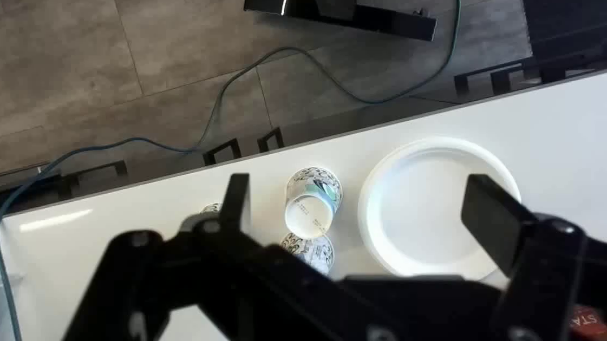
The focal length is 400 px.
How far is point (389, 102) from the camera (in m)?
1.392
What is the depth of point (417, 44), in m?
1.346
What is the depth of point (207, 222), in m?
0.117
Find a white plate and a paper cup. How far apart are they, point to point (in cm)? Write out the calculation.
White plate: at (419, 240), depth ≈ 60.0 cm
Paper cup: at (313, 250), depth ≈ 62.8 cm
Difference in the image plane ≈ 16.0 cm
Depth difference = 62.8 − 60.0 = 2.8 cm
Straight-line distance = √(difference in the image plane² + depth difference²) = √(16.0² + 2.8²) = 16.2 cm
